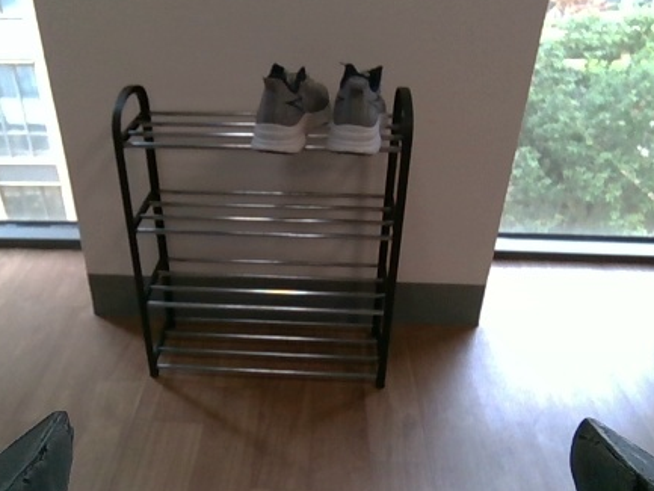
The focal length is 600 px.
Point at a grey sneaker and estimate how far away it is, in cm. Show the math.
Pixel: (295, 101)
Opposite edges: (286, 152), (302, 69)
Size in the image = √((302 - 286)² + (152 - 69)²) = 85 px
True size ≈ 13.7 cm
Depth = focal length · true size / size in the image = 600 · 13.7 / 85 = 96.7 cm
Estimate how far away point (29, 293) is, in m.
1.482
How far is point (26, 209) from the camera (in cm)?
176.8
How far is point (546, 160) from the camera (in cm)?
155.9
